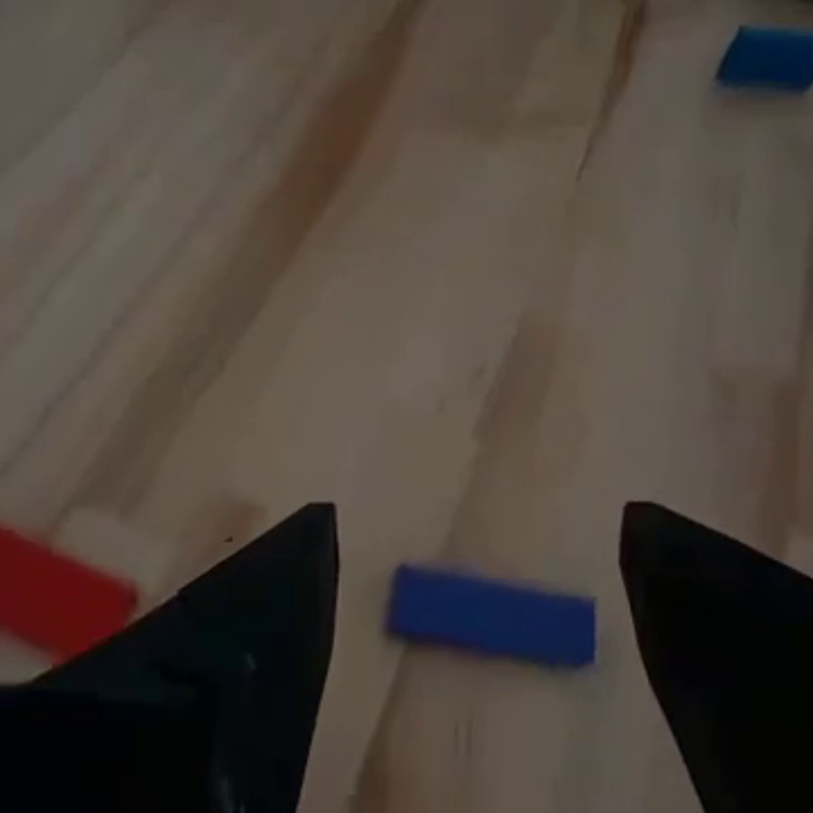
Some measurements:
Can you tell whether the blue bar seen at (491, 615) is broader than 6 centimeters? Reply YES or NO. NO
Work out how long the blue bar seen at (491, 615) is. roughly 7.6 centimeters
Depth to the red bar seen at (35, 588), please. roughly 24.2 centimeters
